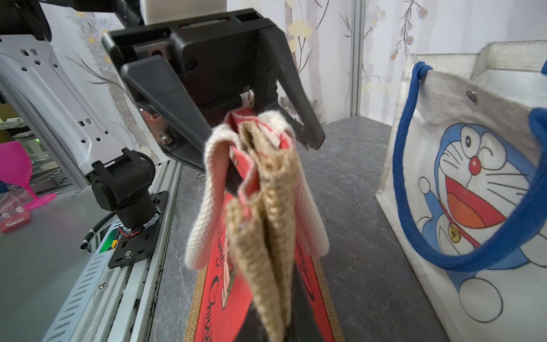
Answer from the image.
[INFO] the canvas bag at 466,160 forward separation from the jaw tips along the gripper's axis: 11.0 centimetres.
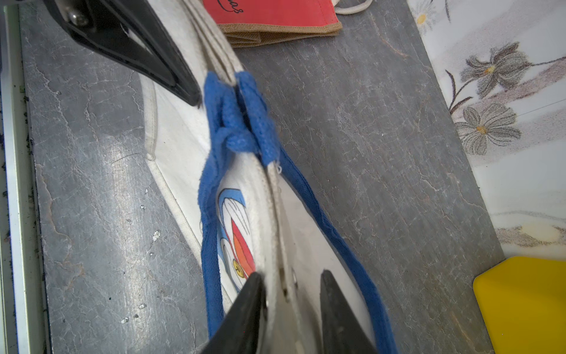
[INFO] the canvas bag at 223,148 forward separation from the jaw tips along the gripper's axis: 2.5 centimetres.
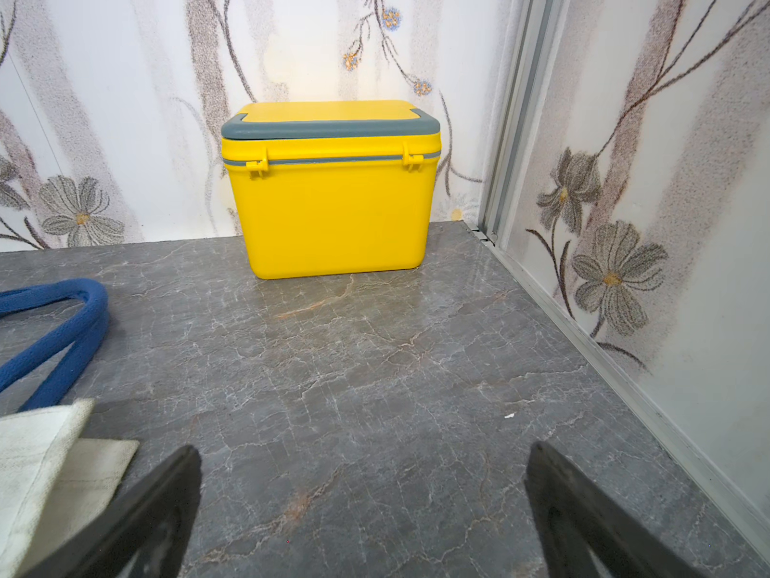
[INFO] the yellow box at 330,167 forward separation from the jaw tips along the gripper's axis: 26.4 centimetres.
